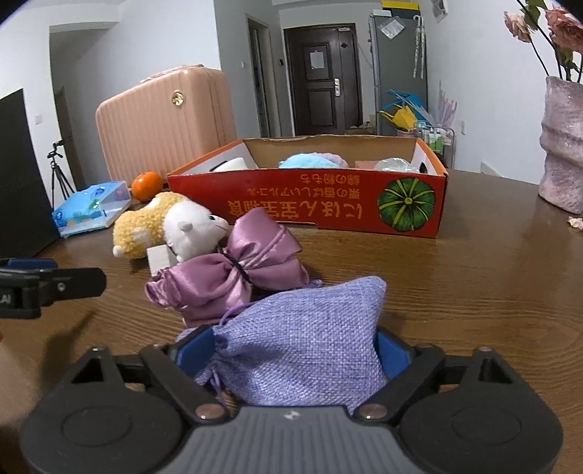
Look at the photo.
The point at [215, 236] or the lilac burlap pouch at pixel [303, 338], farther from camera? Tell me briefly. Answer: Farther: the point at [215, 236]
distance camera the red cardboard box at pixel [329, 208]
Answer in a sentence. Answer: That's 0.288 m.
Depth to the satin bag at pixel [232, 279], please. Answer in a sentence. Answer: The camera is 0.185 m from the satin bag at pixel [232, 279].
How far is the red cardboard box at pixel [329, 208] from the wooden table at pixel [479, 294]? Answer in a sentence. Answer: It's about 0.170 m.
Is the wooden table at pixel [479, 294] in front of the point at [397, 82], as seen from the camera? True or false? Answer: true
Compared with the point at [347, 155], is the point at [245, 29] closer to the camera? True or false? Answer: false
